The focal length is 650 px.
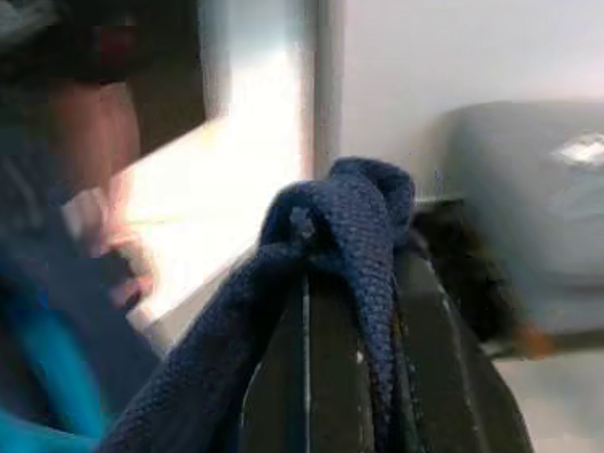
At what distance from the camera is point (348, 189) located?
0.092 meters

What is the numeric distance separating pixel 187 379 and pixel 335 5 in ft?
3.628

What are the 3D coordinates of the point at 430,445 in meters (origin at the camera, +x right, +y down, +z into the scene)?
(0.013, 0.021, 0.066)

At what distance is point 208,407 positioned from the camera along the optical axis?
94 millimetres

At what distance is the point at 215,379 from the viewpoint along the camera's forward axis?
9.5 cm

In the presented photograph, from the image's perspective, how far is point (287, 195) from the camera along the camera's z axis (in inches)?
4.15

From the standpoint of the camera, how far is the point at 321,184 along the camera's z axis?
97mm

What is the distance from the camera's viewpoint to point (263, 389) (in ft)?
0.236

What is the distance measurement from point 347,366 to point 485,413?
0.050 ft

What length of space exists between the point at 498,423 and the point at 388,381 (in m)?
0.012

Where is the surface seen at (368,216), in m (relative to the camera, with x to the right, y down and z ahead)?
(0.009, -0.002, 0.087)

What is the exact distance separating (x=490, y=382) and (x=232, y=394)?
0.122 feet

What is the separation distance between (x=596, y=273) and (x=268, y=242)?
932mm

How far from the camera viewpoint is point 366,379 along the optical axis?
71 mm

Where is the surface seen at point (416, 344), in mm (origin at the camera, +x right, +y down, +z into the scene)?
(13, 13, 76)

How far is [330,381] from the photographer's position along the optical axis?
7.1cm

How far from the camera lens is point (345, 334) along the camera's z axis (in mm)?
76
